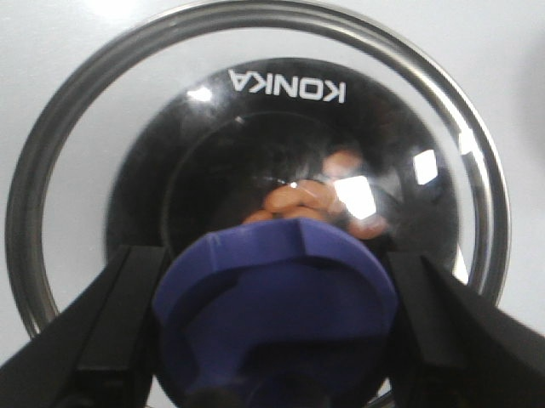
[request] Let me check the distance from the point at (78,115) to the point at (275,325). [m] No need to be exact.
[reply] roughly 0.11 m
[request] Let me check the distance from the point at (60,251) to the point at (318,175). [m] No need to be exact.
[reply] roughly 0.18 m
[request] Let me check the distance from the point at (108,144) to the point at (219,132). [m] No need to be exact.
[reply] roughly 0.08 m
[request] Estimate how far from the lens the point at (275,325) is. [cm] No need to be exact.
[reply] Somewhere near 9 cm.
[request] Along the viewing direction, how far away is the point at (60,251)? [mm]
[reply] Looks like 281 mm.
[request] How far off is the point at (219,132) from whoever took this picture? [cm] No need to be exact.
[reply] Close to 27 cm.
